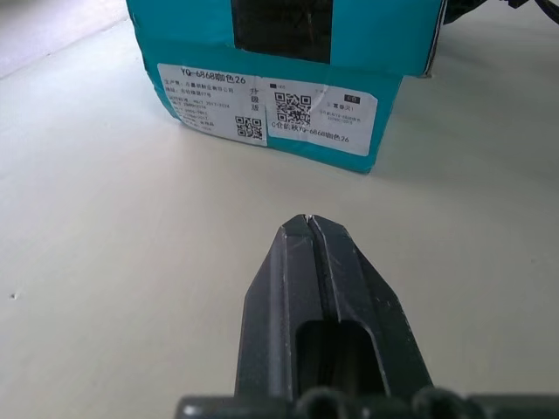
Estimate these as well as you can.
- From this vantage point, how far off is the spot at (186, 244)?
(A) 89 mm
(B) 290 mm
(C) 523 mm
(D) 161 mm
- (D)
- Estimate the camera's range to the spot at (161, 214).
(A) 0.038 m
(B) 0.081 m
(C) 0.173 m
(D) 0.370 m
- (C)
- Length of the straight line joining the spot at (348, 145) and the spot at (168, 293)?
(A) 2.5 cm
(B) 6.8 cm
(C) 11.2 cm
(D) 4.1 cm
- (C)
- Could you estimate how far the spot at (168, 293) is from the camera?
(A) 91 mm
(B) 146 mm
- (B)
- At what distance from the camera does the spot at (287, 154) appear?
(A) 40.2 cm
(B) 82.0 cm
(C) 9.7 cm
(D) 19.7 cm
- (D)
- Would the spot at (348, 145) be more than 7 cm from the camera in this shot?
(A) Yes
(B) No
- (A)
